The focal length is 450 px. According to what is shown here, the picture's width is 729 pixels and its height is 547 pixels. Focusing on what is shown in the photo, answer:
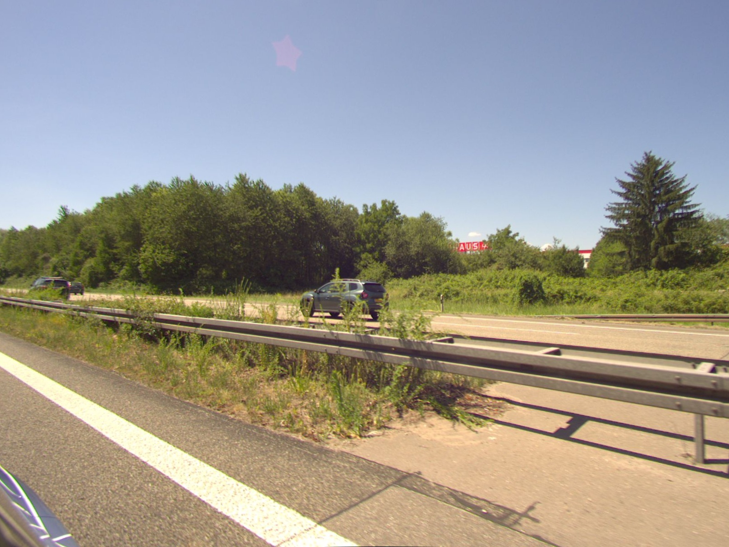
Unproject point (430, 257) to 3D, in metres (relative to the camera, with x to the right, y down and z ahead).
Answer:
(10.50, -2.51, 71.66)

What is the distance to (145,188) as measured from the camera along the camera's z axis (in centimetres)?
7934

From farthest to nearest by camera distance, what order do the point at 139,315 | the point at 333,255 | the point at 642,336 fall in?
1. the point at 333,255
2. the point at 642,336
3. the point at 139,315

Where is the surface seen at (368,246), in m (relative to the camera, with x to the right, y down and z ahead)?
(0.78, -4.44, 77.52)

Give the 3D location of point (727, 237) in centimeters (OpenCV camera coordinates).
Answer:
(4306, -419, 5198)

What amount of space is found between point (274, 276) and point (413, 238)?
2239 centimetres

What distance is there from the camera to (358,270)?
78.6 m

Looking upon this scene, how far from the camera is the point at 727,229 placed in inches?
2066

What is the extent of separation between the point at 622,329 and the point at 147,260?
6233cm

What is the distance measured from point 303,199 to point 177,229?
21528 mm

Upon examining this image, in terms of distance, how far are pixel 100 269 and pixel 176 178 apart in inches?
910

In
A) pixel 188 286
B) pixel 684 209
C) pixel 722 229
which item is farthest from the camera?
pixel 188 286

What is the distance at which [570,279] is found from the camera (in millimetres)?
60877

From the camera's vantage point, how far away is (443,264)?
67.1 m

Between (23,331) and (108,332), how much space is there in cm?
500

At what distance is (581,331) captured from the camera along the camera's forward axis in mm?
15505

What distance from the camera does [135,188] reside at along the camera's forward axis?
7862cm

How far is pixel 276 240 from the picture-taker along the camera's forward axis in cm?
7133

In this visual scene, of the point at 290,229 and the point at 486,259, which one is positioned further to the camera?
the point at 290,229

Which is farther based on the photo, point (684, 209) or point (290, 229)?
point (290, 229)

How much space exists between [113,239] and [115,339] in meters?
76.4

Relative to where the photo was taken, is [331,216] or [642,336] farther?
[331,216]

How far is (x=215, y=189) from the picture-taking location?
7180 centimetres
